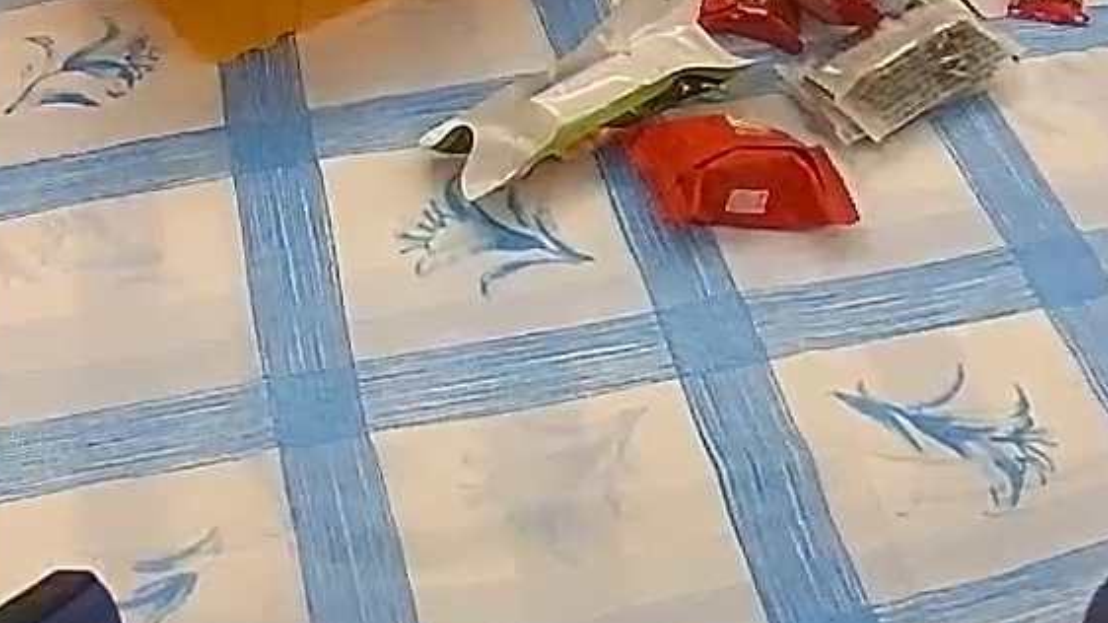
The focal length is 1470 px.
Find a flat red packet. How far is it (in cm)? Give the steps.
Pixel: (742, 170)
Edge pixels: (633, 172), (840, 172)
Size in pixels = 840 - 633 = 207 px
Real size ≈ 6.6 cm
Depth = focal length · real size / size in pixels = 1470 · 6.6 / 207 = 46.9 cm
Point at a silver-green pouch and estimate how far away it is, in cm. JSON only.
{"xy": [580, 107], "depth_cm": 46.9}
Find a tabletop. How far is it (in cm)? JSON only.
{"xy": [442, 560], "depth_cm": 37.7}
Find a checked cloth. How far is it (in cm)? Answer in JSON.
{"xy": [245, 363], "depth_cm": 41.9}
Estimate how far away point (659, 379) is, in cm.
42.3
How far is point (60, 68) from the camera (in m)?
0.507
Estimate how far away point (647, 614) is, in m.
0.369
